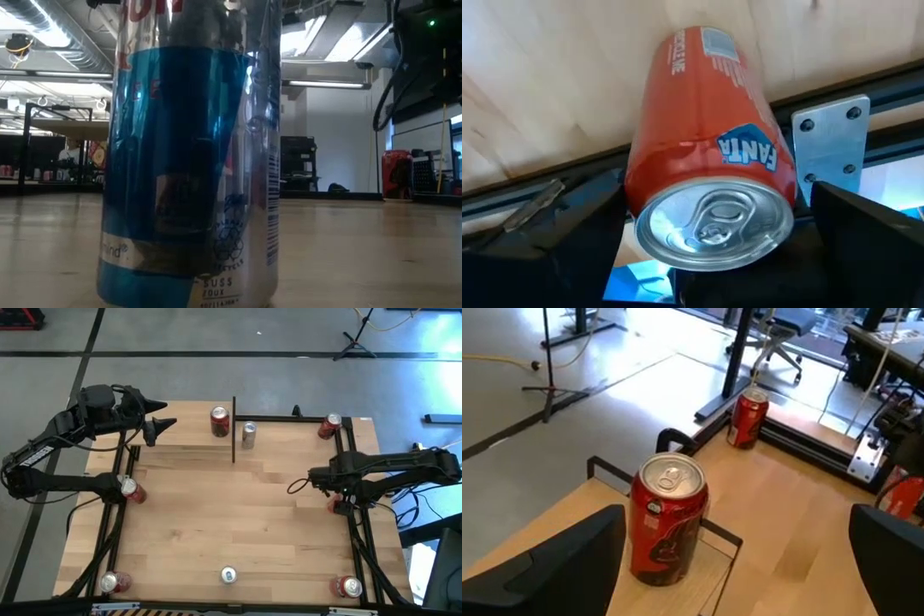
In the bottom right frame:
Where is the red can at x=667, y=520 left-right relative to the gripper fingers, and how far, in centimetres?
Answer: left 4 cm
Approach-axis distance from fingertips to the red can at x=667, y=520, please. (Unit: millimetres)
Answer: ~168 mm
